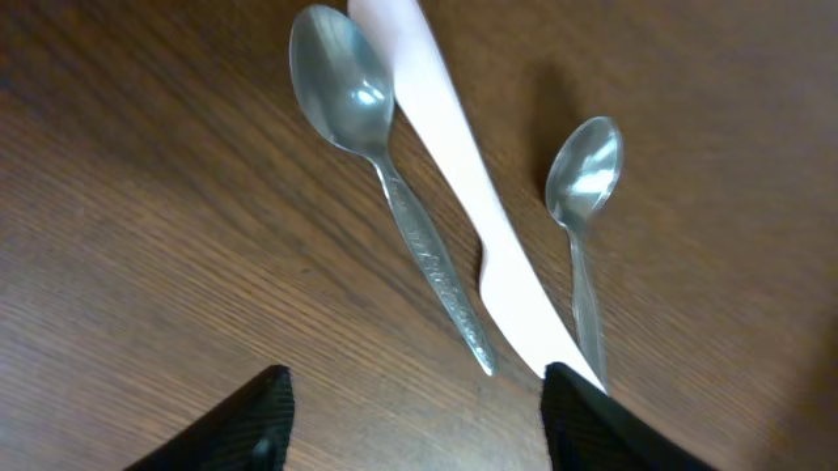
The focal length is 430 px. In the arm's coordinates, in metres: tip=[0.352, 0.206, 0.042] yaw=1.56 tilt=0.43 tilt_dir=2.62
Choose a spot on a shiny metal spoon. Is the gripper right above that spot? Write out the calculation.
Shiny metal spoon: at (338, 73)
Spot straight below the gripper: (383, 322)
Gap right in the picture ≈ -0.016 m
Gap up in the picture ≈ 0.076 m
Picture right, in the arm's axes = (cos(yaw), sin(yaw)) = (cos(1.56), sin(1.56)) = (0.011, 1.000)
Picture up, in the arm's axes = (-sin(yaw), cos(yaw)) = (-1.000, 0.011)
Move = gap right · picture right + gap up · picture up = -0.016 · (0.011, 1.000) + 0.076 · (-1.000, 0.011) = (-0.076, -0.015) m
Goal = tip + move = (0.352, 0.206) + (-0.076, -0.015) = (0.276, 0.191) m
Length of the move = √((-0.076)² + (-0.015)²) = 0.077 m
Lined up (within 0.02 m)? 0.077 ≥ 0.02, so no
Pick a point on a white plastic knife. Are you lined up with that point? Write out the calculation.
White plastic knife: at (390, 20)
Spot straight below the gripper: (383, 322)
Gap right in the picture ≈ 0.001 m
Gap up in the picture ≈ 0.097 m
Picture right, in the arm's axes = (cos(yaw), sin(yaw)) = (cos(1.56), sin(1.56)) = (0.011, 1.000)
Picture up, in the arm's axes = (-sin(yaw), cos(yaw)) = (-1.000, 0.011)
Move = gap right · picture right + gap up · picture up = 0.001 · (0.011, 1.000) + 0.097 · (-1.000, 0.011) = (-0.097, 0.002) m
Goal = tip + move = (0.352, 0.206) + (-0.097, 0.002) = (0.255, 0.208) m
Length of the move = √((-0.097)² + 0.002²) = 0.097 m
Lined up (within 0.02 m)? 0.097 ≥ 0.02, so no
